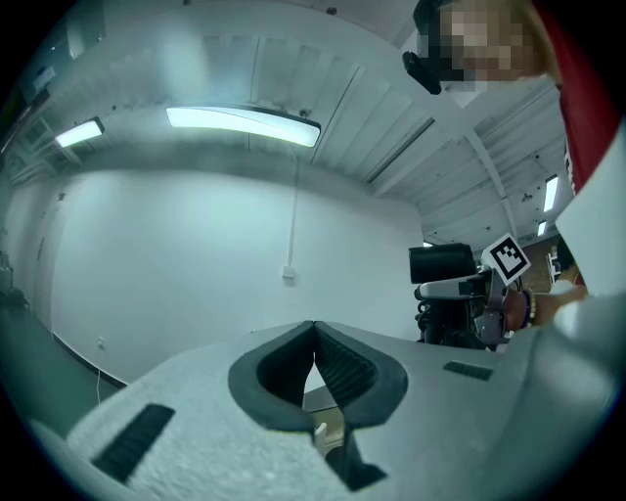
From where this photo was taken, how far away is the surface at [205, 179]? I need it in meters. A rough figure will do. 1.2 meters
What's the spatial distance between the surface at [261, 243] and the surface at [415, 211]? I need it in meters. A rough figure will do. 2.4 meters
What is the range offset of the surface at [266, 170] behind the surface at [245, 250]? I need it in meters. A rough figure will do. 0.3 meters
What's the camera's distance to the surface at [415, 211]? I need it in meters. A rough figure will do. 2.2 meters
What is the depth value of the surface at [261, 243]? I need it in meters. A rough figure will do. 1.2 meters
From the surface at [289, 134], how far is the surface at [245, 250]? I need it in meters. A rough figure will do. 1.0 meters
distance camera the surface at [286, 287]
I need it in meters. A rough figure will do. 1.2 meters
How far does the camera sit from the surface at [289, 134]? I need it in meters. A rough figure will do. 1.0 meters
